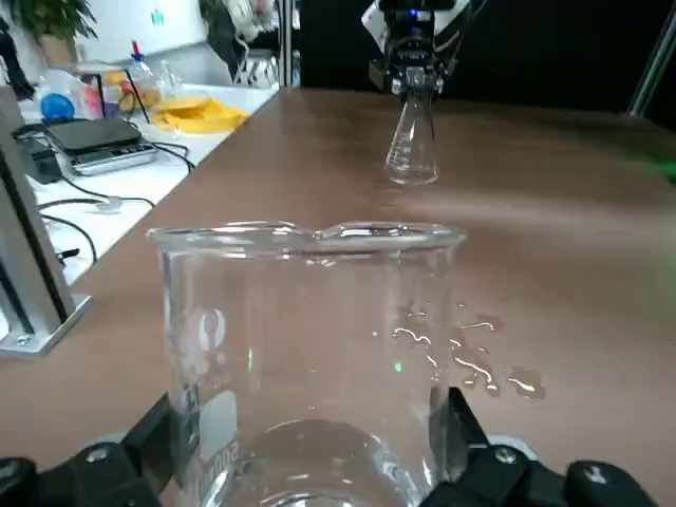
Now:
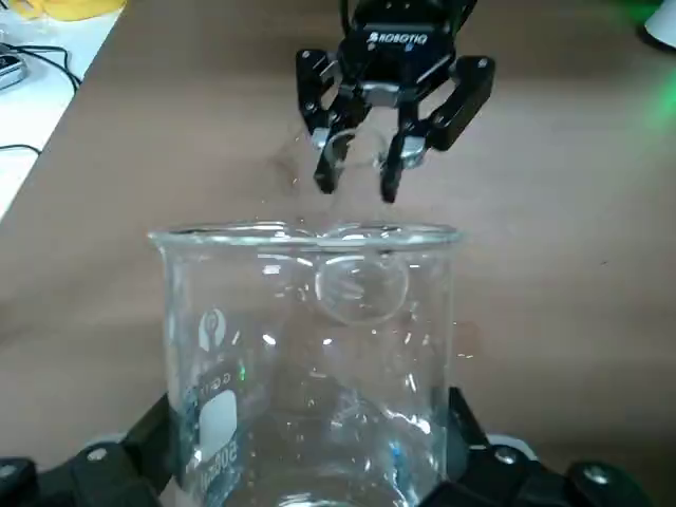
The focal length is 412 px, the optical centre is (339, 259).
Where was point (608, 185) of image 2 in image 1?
[660, 282]
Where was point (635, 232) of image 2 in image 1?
out of view
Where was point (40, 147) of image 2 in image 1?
[155, 202]
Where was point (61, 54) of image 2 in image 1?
[183, 150]
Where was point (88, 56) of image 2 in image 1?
[203, 153]
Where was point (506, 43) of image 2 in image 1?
[550, 176]
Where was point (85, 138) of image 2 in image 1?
[191, 200]
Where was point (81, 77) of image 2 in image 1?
[196, 164]
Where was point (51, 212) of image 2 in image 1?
[155, 243]
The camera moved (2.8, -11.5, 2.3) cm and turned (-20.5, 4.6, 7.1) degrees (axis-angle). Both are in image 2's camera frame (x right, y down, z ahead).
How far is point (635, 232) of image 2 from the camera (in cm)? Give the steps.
Match in image 1: out of view, so can't triangulate
Estimated depth ≈ 45.0 cm
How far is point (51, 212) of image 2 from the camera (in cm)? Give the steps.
Match in image 1: (155, 243)
Lens distortion: small
Corrected for the turn = (155, 243) rotated by (20.5, -4.6, -7.1) degrees = (88, 112)
Shift in y = 112 − 212 = -100 px
Pixels from centre = 112 − 259 = -147 px
Depth = (focal length × move down − pixels from centre × move ahead) ÷ shift = (412 × (-11.5) − (-147) × 2.3) ÷ (-100) = (-4738 − (-338.1)) ÷ (-100) = -4399.9 ÷ (-100) = 44.0 cm
